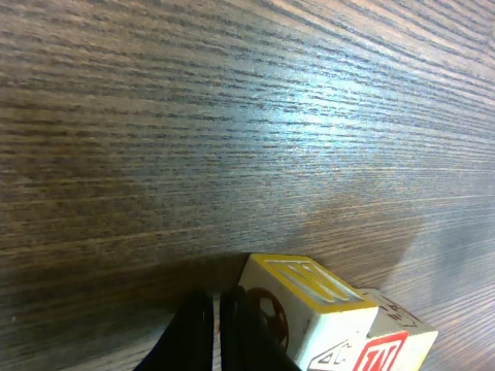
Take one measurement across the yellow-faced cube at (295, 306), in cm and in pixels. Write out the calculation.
True span ~ 4.0 cm
Endpoints: (244, 270), (358, 350)
Apparent span = sqrt((358 - 244)**2 + (350 - 270)**2) = 139 px
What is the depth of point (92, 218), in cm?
7.4
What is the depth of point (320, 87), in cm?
9.5
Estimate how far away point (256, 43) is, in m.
0.080
